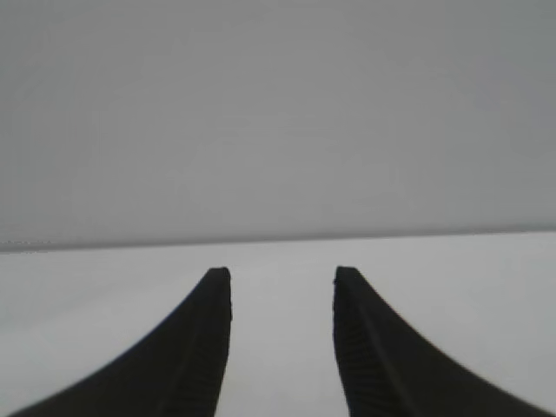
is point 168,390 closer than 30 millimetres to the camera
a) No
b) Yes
a
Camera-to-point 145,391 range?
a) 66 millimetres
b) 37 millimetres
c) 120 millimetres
a
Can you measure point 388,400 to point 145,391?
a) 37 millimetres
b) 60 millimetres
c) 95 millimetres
a
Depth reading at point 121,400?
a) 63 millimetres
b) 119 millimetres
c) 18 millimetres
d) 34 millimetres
a
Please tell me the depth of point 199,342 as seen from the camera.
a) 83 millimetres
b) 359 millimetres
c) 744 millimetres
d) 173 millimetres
a
